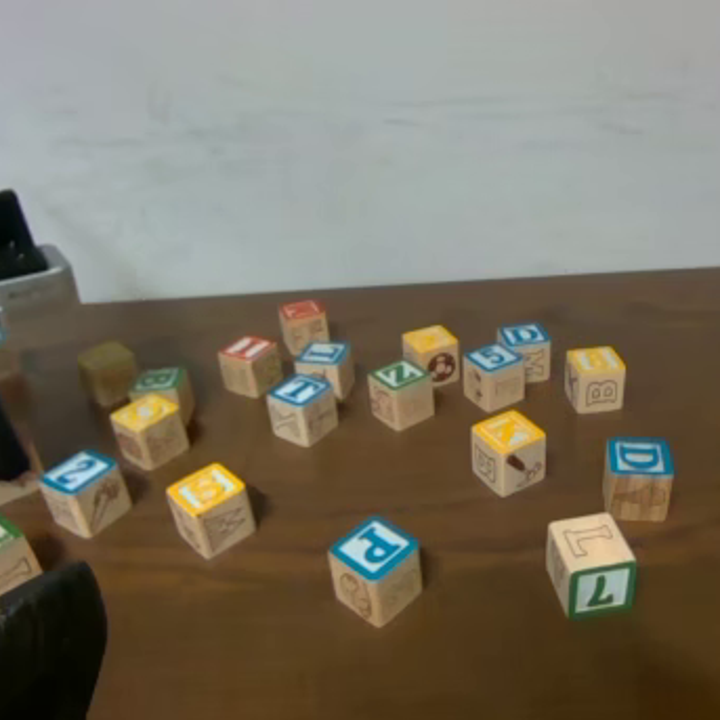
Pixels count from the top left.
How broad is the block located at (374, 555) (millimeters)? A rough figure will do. About 44 mm.
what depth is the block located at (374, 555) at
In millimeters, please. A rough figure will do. About 295 mm.
